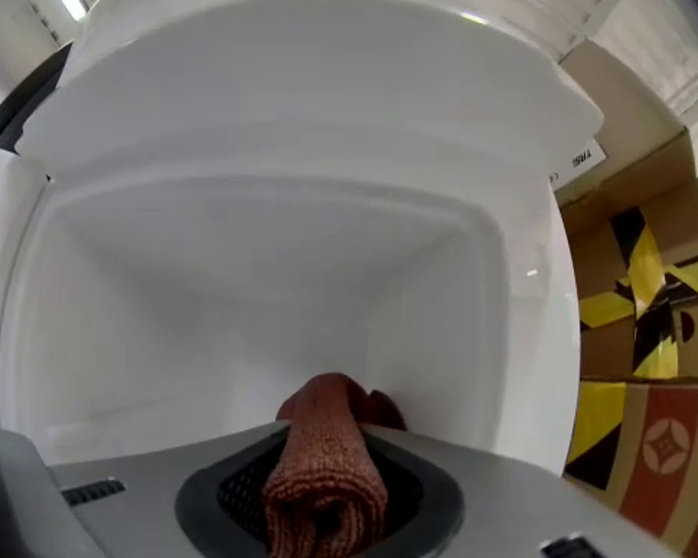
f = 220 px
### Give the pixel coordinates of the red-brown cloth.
(325,472)

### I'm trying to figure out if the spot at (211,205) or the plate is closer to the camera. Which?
no plate visible

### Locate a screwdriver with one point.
not in this picture

